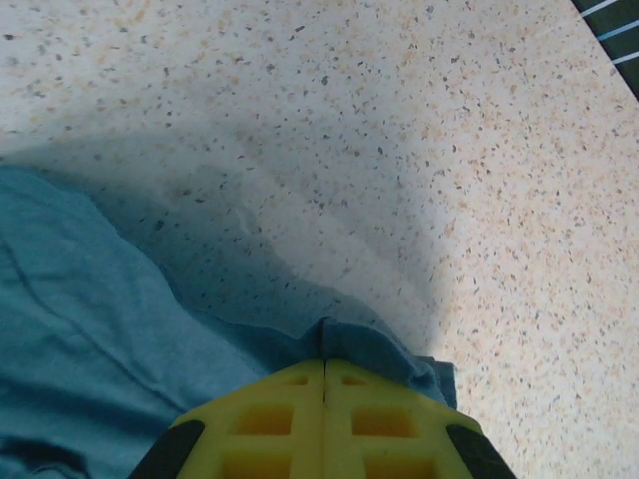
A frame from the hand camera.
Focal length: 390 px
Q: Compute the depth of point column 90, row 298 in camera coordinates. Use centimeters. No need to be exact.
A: 17 cm
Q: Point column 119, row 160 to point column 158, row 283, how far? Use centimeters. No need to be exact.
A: 6 cm
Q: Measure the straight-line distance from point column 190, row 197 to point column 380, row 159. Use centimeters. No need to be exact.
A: 10 cm
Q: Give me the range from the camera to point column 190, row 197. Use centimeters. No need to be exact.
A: 18 cm
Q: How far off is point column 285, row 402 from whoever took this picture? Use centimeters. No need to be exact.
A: 7 cm
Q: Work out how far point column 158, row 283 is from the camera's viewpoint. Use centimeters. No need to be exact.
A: 17 cm
